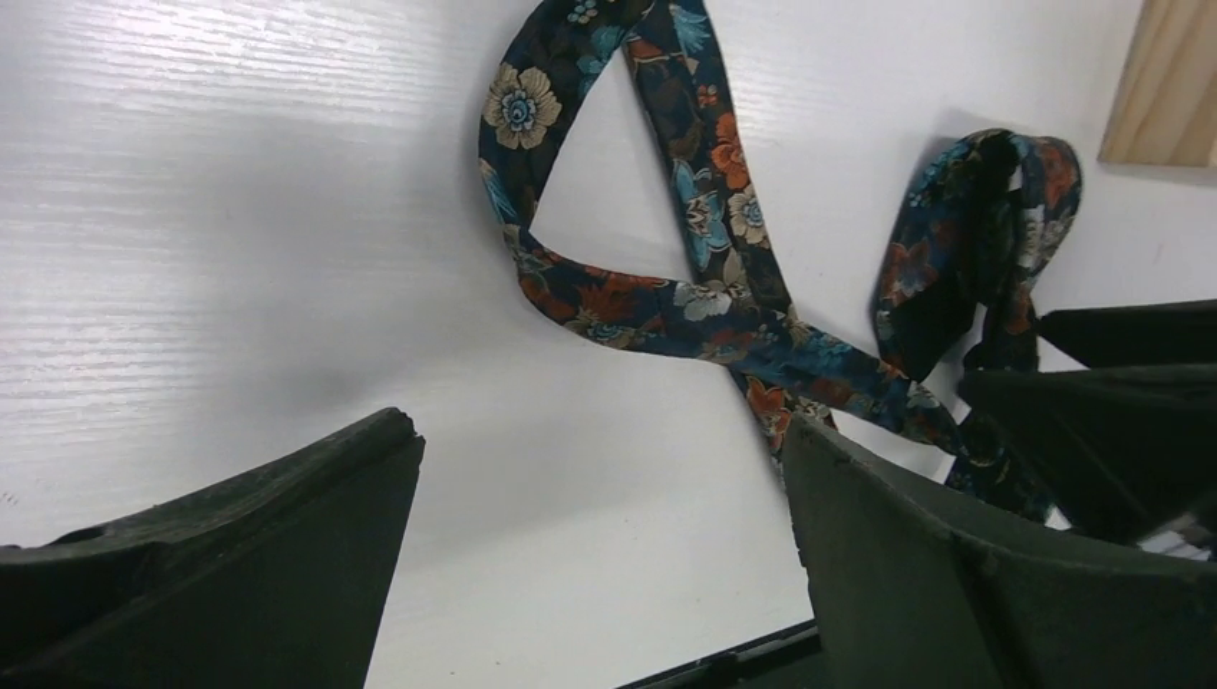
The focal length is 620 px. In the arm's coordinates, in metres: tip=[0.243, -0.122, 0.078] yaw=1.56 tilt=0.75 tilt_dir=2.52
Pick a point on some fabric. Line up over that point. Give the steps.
Fabric: pixel (721, 319)
Where the gripper would land: (505, 344)
Offset right in the picture ~ 0.066 m
Offset up in the picture ~ 0.008 m
Picture right, in the arm's axes = (cos(yaw), sin(yaw)) = (cos(1.56), sin(1.56)) = (0.011, 1.000)
Picture up, in the arm's axes = (-sin(yaw), cos(yaw)) = (-1.000, 0.011)
Move = offset right * picture right + offset up * picture up = 0.066 * (0.011, 1.000) + 0.008 * (-1.000, 0.011) = (-0.007, 0.066) m
New position = tip + move = (0.243, -0.122) + (-0.007, 0.066) = (0.236, -0.056) m
Length of the move = sqrt((-0.007)**2 + 0.066**2) = 0.066 m
Lined up before the move (within 0.02 m)? 0.066 >= 0.02, so no
